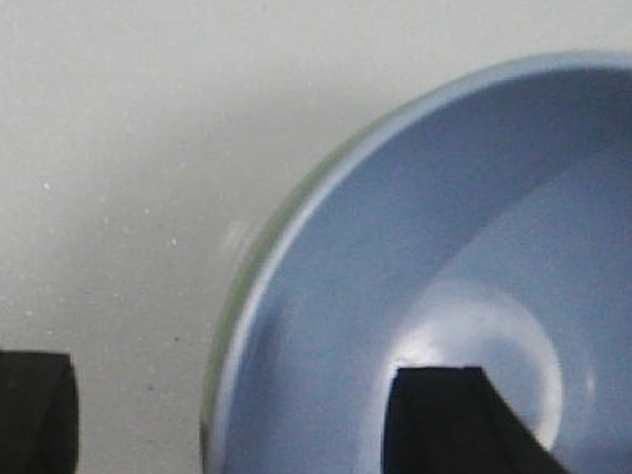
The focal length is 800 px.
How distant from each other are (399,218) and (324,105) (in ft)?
0.15

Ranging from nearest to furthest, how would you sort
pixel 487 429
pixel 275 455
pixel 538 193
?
pixel 487 429, pixel 275 455, pixel 538 193

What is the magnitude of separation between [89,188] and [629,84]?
0.12 meters

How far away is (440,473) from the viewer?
92mm

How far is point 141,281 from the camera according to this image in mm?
200

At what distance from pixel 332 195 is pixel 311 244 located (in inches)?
0.68

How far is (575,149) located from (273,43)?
7.8cm

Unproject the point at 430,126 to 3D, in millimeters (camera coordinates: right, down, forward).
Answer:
(20, -20, 145)

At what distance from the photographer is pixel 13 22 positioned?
0.19 m

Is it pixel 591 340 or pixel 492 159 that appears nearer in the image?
pixel 492 159

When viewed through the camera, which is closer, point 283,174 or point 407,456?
point 407,456

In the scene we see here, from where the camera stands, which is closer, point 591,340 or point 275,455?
point 275,455

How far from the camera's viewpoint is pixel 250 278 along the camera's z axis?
12.9cm

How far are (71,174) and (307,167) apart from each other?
0.06 meters

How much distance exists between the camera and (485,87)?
139mm

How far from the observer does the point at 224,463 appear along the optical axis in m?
0.13

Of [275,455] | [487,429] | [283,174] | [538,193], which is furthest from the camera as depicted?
[283,174]

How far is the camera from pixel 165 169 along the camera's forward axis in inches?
7.87

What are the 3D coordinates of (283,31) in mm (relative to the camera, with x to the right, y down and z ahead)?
(-8, -52, 203)

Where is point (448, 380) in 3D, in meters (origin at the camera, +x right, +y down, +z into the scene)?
(0.018, 0.019, 0.111)

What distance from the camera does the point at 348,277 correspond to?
0.570 feet

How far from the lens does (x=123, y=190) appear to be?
19.9 centimetres

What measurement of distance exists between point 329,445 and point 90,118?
0.322ft
